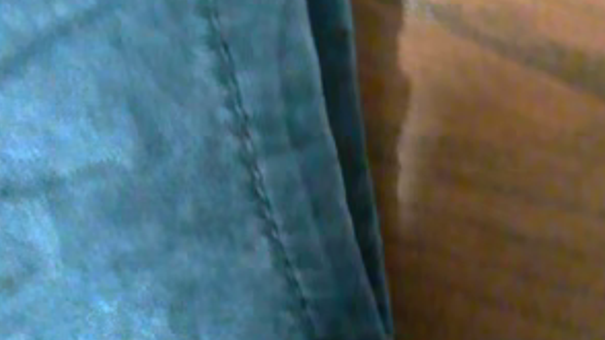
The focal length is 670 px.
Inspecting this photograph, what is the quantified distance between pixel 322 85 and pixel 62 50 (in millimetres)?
40

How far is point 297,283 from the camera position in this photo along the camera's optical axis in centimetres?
10.1

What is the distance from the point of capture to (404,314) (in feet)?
0.329

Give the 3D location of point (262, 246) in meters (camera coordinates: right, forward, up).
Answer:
(-0.006, 0.102, -0.012)

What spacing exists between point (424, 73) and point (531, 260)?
3.2 cm

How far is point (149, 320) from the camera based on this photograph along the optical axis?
109 mm

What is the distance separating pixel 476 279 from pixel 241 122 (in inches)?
1.65

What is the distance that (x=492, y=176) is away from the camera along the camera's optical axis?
0.313 feet

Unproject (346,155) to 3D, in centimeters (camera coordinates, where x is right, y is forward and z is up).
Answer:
(0.7, 9.9, 0.2)

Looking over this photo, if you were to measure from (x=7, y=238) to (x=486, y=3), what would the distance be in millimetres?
83

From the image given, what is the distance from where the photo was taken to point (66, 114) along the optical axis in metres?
0.109

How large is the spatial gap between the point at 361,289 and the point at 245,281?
1.8 cm

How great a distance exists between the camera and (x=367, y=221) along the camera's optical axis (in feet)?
0.324

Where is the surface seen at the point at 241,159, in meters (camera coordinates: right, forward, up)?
(-0.009, 0.102, 0.001)

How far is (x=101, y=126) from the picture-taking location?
10.8cm

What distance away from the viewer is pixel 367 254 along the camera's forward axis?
9.9cm

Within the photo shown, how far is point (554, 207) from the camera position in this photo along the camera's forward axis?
0.308 feet
